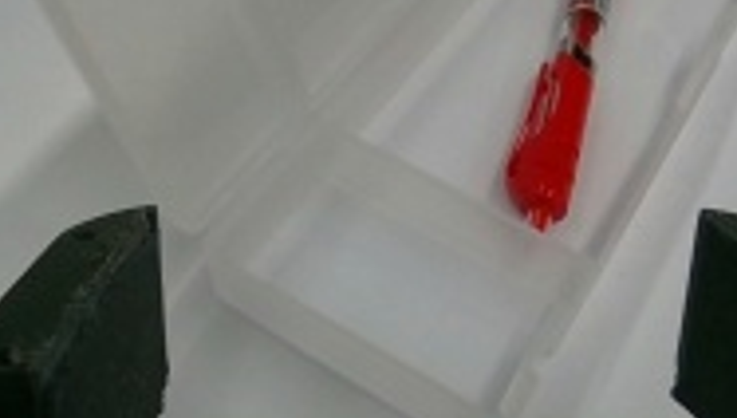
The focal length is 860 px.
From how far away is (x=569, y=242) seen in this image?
20.4cm

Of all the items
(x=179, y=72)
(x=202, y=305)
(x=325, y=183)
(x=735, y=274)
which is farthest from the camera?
(x=325, y=183)

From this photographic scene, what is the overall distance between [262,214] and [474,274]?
5.2 centimetres

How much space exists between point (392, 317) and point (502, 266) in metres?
0.03

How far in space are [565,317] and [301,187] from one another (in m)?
0.07

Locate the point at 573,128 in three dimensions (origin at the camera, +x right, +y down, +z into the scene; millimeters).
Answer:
(51, -20, 213)

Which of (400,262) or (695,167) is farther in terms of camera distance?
(695,167)

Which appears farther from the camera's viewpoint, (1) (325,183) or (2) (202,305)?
(1) (325,183)

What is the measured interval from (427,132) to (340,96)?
25 mm

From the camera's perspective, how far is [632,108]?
230mm

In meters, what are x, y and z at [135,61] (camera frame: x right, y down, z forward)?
(-0.042, -0.027, 0.155)

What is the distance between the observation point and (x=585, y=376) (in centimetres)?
18.4

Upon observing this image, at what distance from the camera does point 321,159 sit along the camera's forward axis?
0.707 feet

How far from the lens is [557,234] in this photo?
205 millimetres

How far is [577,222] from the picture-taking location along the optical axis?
0.681 feet

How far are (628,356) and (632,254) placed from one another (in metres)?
0.03

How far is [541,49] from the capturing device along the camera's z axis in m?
0.24

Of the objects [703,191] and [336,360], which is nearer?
[336,360]

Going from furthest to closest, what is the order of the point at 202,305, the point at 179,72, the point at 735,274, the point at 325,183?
the point at 325,183 > the point at 202,305 > the point at 179,72 > the point at 735,274

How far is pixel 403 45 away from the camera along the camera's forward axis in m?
0.24

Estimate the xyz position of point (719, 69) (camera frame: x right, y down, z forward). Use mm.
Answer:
(99, -39, 242)

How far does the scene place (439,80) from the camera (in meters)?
0.23

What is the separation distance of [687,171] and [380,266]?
8.4 cm
